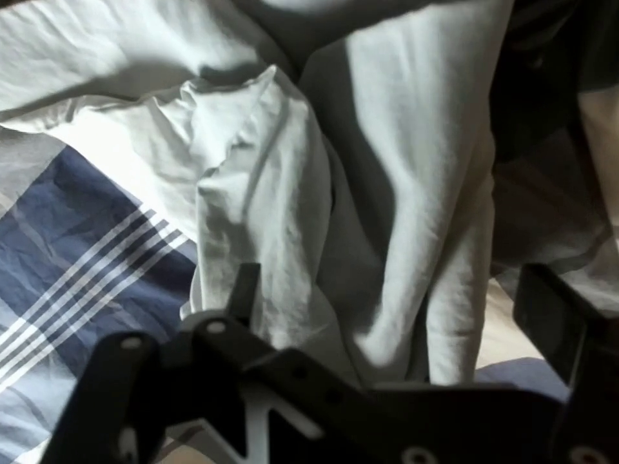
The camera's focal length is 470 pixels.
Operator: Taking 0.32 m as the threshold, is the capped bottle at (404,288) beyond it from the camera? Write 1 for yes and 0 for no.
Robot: Not found.
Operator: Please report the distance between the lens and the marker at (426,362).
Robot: Can't see any marker.
